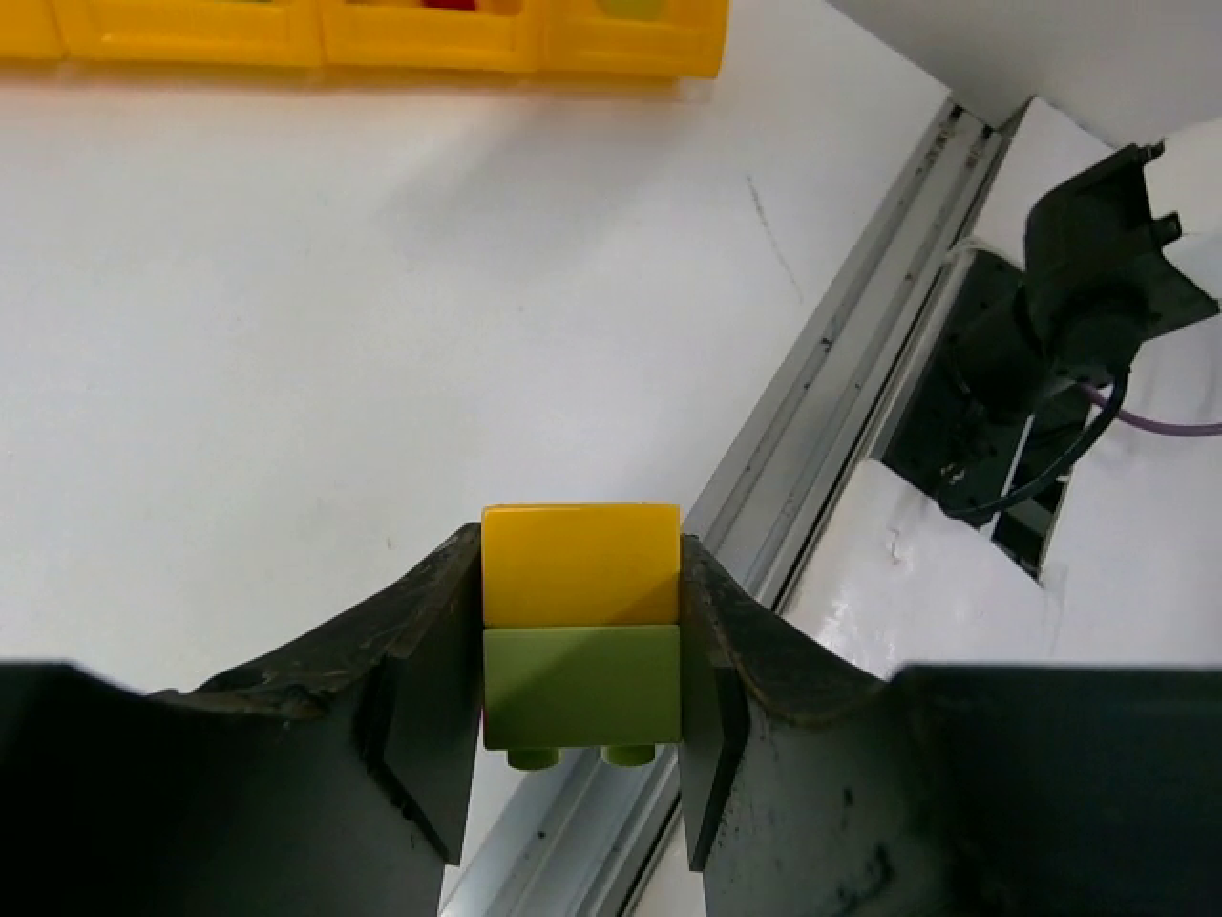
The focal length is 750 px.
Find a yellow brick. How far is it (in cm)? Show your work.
Location: (583, 564)
Opposite edges: (484, 567), (679, 563)
Size in pixels = √((679 - 484)² + (567 - 563)²) = 195 px
True size ≈ 3.1 cm
Depth = focal length · true size / size in pixels = 750 · 3.1 / 195 = 11.9 cm
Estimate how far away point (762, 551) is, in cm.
40.3
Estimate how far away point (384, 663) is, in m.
0.081
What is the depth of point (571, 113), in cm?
47.1
